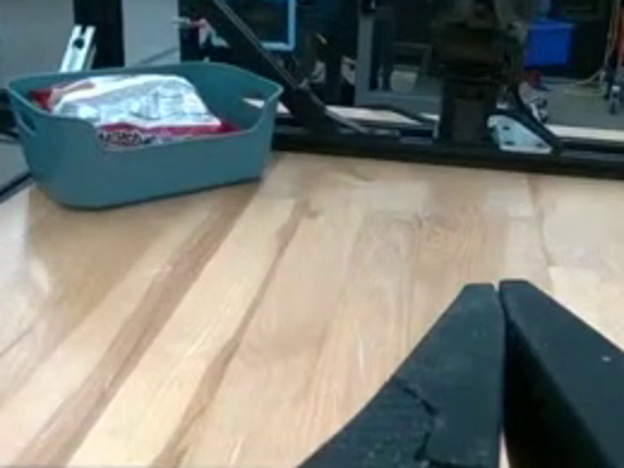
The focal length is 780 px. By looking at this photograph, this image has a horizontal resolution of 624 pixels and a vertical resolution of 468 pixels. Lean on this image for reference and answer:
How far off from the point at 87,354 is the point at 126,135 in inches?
8.62

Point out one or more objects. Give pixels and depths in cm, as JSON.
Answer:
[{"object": "teal bin", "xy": [138, 159], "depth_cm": 61.1}]

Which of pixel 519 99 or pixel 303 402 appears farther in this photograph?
pixel 519 99

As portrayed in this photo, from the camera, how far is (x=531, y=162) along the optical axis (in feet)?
2.382

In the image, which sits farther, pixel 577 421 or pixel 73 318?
pixel 73 318

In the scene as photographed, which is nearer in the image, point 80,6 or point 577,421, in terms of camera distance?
point 577,421

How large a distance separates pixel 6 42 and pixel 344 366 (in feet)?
14.983

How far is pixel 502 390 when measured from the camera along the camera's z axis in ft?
0.267

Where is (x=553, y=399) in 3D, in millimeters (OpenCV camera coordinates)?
(23, 16, 74)

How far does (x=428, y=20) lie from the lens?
563mm

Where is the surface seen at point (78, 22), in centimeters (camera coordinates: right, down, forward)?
(-21.9, -20.2, 76.1)

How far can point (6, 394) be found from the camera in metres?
0.404

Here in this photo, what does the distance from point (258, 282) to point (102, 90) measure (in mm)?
240

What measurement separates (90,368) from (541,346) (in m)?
0.374

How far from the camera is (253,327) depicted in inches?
18.27

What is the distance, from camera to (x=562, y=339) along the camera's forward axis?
0.269 ft

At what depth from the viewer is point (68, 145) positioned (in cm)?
59.1

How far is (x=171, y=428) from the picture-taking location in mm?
380
